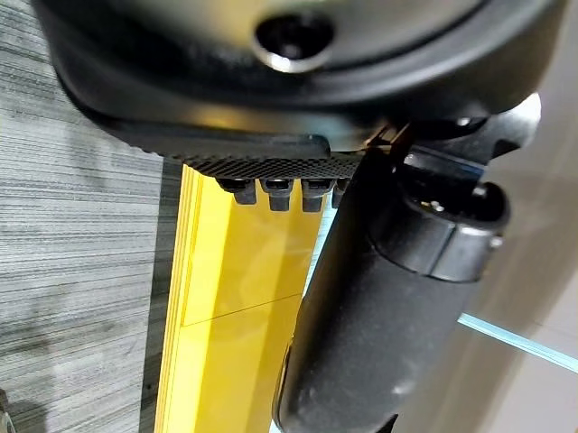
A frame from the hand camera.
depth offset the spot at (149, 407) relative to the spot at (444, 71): 75 centimeters
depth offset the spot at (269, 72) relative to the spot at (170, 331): -54 centimeters
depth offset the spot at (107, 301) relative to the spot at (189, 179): 11 centimeters
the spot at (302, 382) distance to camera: 9 centimeters
